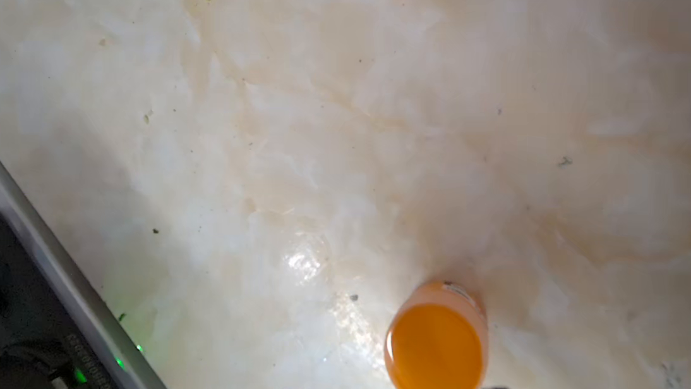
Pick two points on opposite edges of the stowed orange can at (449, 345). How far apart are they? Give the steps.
True size ≈ 3.2 cm
Edge pixels: (384, 345), (487, 345)
Size in the image = 487 − 384 = 103 px
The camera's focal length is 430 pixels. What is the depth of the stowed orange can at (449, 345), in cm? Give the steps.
Distance = focal length × true size ÷ size in the image = 430 × 3.2 ÷ 103 = 13.4 cm
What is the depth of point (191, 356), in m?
0.189
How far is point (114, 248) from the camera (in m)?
0.201
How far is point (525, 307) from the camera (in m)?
0.161
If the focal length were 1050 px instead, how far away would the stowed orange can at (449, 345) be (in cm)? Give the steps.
Distance = focal length × true size ÷ size in the image = 1050 × 3.2 ÷ 103 = 32.6 cm
